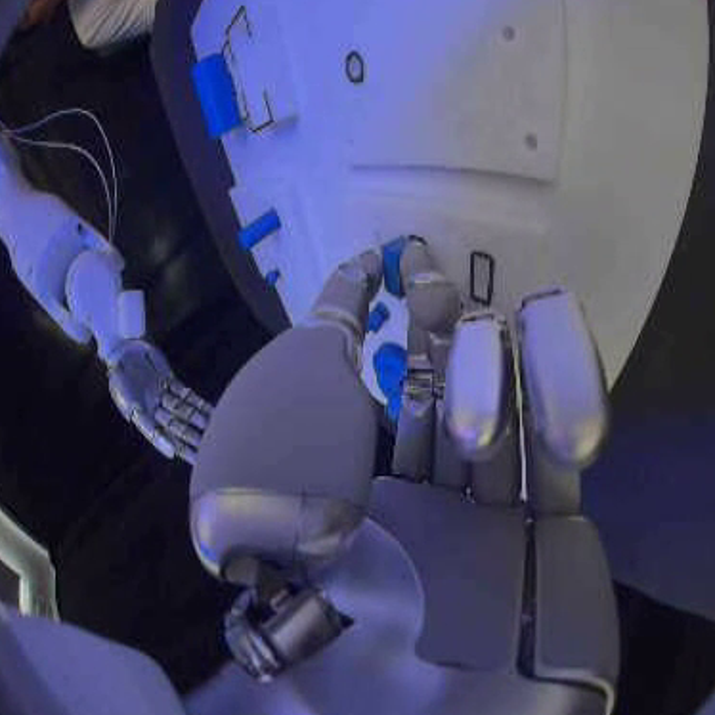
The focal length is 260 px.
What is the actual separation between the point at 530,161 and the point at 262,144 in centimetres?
20.4

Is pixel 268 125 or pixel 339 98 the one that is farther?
pixel 268 125

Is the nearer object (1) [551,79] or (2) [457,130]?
(1) [551,79]

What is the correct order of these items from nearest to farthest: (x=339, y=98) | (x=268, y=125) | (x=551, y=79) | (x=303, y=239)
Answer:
1. (x=551, y=79)
2. (x=339, y=98)
3. (x=268, y=125)
4. (x=303, y=239)

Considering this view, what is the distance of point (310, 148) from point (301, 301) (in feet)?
0.51

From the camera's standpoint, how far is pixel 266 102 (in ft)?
0.40

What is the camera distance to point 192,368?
94.7 cm

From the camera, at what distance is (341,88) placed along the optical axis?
101mm

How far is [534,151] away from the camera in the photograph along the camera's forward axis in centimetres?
6.3

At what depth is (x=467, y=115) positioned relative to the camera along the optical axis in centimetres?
7.2

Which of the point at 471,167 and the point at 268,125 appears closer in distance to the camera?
the point at 471,167

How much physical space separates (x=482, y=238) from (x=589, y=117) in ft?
0.20

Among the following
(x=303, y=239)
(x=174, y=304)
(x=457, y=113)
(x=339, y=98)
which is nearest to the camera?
(x=457, y=113)

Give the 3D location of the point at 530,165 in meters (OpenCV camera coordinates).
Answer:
(0.060, -0.054, 0.067)

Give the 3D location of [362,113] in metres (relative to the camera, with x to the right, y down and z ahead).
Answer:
(0.000, -0.094, 0.102)

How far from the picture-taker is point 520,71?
5.0 cm

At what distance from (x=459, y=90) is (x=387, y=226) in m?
0.07

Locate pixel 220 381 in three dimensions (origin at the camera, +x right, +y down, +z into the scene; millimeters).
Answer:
(-537, 81, 941)

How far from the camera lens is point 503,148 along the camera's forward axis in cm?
7.0

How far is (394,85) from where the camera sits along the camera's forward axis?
82 millimetres

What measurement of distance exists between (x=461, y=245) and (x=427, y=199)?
0.078 ft

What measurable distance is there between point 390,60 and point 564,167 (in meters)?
0.08

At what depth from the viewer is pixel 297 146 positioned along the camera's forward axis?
151 millimetres
